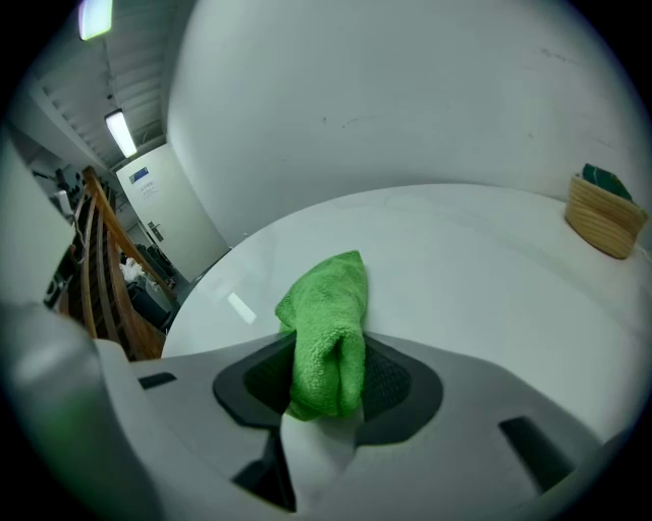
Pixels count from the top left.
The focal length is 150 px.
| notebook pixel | not in this picture |
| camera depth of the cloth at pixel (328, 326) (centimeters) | 8.0 |
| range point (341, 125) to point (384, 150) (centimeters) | 14.3 |
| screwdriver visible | no |
